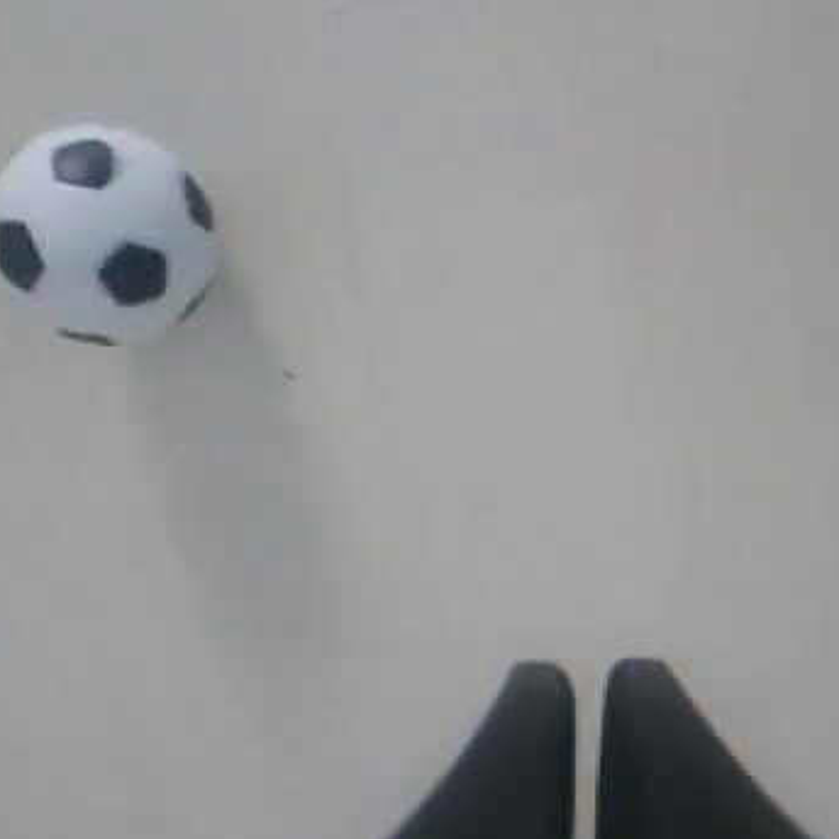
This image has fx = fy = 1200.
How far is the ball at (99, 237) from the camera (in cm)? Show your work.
Actual size ~ 3.3 cm
Edge pixels: (28, 309), (178, 159)
Size in pixels = sqrt((178 - 28)**2 + (309 - 159)**2) = 212 px
Depth = focal length * actual size / size in pixels = 1200 * 3.3 / 212 = 18.7 cm
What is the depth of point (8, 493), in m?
0.24
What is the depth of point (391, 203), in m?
0.20
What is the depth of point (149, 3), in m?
0.20
